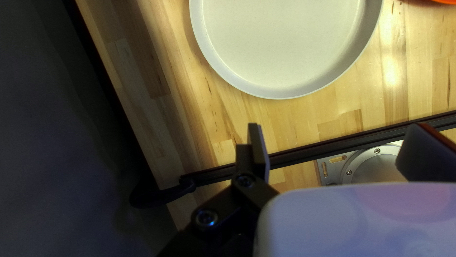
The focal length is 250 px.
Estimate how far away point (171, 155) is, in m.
0.434
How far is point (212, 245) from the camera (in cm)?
9.1
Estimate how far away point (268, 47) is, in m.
0.362
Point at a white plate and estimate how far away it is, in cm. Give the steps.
Position in the image: (281, 46)
Edge pixels: (201, 49), (363, 49)
Span in pixels = 363 − 201 = 162 px
Real span ≈ 22.5 cm
Depth = focal length × real span ÷ span in pixels = 250 × 22.5 ÷ 162 = 34.7 cm
